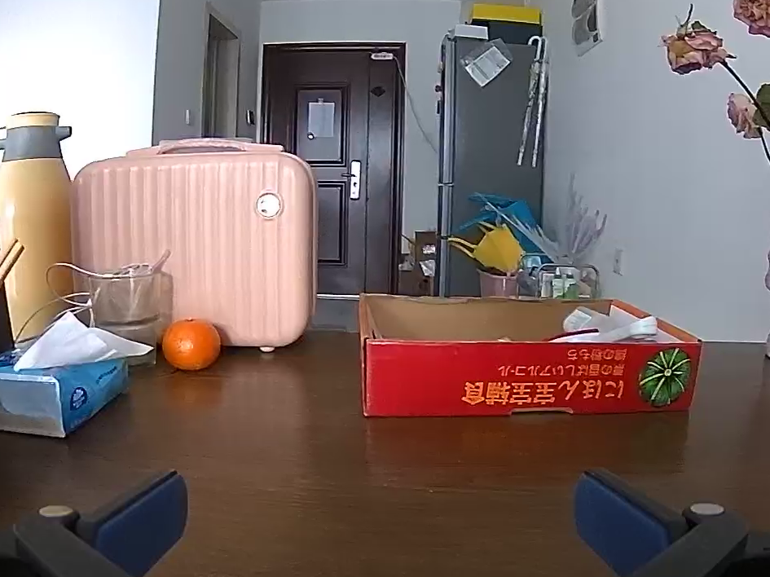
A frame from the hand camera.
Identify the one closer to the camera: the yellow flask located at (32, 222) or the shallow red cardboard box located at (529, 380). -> the shallow red cardboard box
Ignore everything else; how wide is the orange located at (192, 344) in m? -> 0.069m
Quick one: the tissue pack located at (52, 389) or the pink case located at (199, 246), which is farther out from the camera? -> the pink case
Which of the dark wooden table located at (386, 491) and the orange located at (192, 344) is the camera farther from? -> the orange
